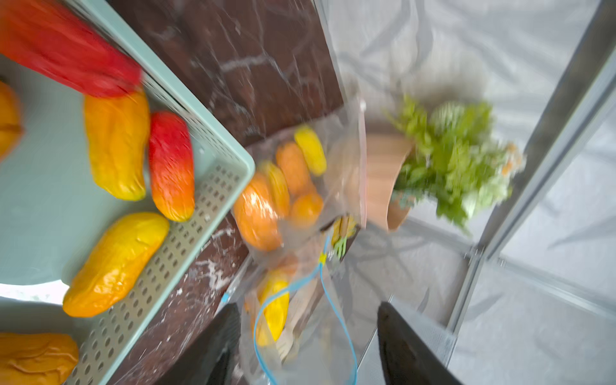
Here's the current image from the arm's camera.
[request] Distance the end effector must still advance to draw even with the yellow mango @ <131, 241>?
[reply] 12.2 centimetres
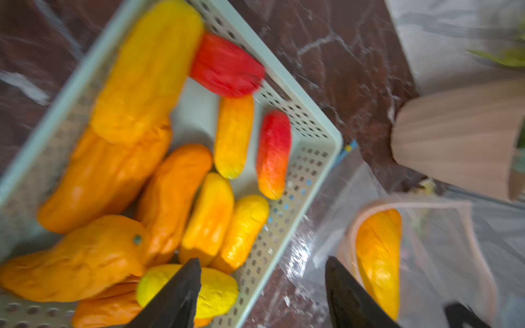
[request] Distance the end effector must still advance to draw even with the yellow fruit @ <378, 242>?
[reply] 8.1 centimetres
